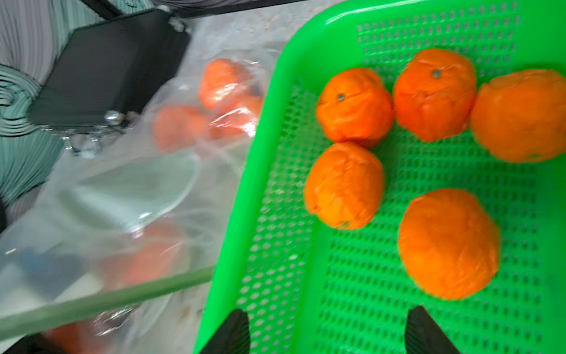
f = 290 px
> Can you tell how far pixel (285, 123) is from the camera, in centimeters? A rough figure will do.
28
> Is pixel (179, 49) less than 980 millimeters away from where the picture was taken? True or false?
true
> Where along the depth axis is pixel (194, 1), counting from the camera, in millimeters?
598
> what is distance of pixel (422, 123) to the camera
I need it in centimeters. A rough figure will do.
23
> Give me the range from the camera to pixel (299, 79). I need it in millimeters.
289
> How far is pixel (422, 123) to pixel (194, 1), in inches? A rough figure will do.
22
